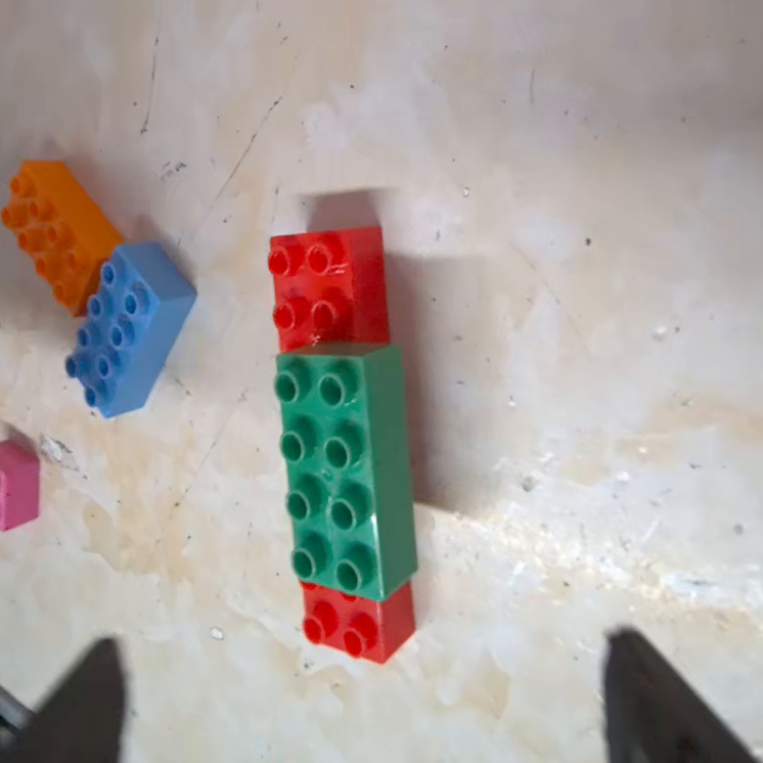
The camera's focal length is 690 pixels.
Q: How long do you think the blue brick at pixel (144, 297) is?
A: I make the blue brick at pixel (144, 297) about 70 millimeters.
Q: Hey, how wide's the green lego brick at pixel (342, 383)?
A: I'd say 36 millimeters.
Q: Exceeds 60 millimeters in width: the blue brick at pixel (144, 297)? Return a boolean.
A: false
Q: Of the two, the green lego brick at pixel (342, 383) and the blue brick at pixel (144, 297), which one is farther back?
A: The blue brick lies farther out.
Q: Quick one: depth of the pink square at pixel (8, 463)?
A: Depth: 354 millimeters.
